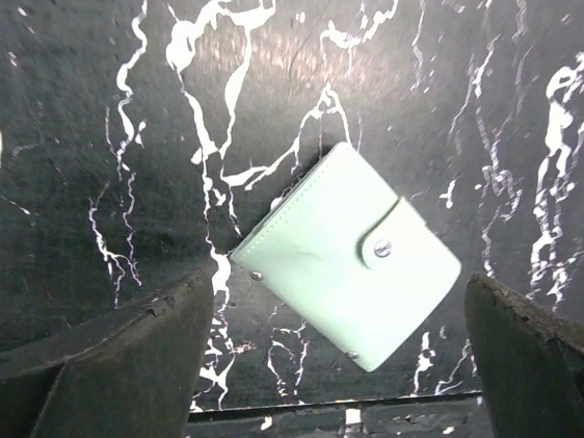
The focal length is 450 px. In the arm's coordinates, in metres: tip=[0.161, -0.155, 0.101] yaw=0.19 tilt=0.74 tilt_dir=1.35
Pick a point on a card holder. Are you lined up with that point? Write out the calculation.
Card holder: at (344, 254)
Spot straight below the gripper: (284, 232)
Error right in the image: about 0.031 m
Error up in the image: about -0.013 m
Image right, in the arm's axes = (cos(yaw), sin(yaw)) = (cos(0.19), sin(0.19)) = (0.982, 0.189)
Image up, in the arm's axes = (-sin(yaw), cos(yaw)) = (-0.189, 0.982)
Move = error right * image right + error up * image up = 0.031 * (0.982, 0.189) + (-0.013) * (-0.189, 0.982) = (0.033, -0.007) m
New position = tip + move = (0.161, -0.155) + (0.033, -0.007) = (0.194, -0.162) m
Length of the move = sqrt(0.033^2 + (-0.007)^2) = 0.034 m
Lined up (within 0.02 m)? 0.034 >= 0.02, so no
